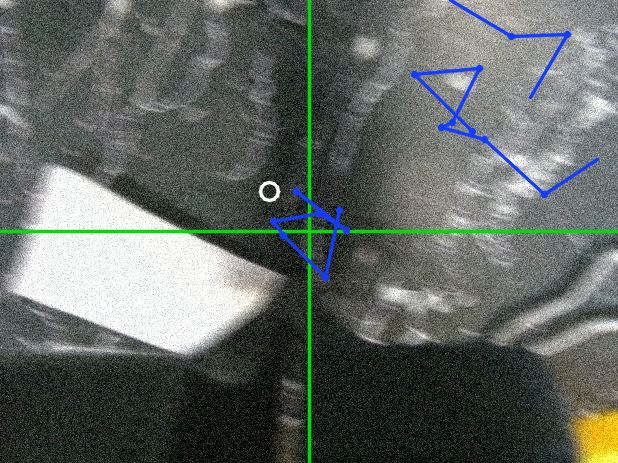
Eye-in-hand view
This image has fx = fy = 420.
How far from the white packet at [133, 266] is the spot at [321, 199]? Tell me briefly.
I get 7.4 cm.
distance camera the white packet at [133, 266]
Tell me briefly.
I'd say 15.2 cm.
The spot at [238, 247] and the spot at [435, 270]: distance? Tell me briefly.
About 6.8 cm apart.
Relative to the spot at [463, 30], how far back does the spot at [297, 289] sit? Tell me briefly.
It's 2.7 cm farther away.
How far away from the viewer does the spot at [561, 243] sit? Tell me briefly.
Maybe 13.1 cm.
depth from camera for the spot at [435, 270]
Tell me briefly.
It's roughly 14.2 cm from the lens.
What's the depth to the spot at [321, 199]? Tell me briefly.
Depth: 13.3 cm.
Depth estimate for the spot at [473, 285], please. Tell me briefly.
The spot at [473, 285] sits about 14.3 cm away.
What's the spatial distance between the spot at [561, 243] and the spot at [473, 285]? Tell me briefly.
Best guess: 3.0 cm.
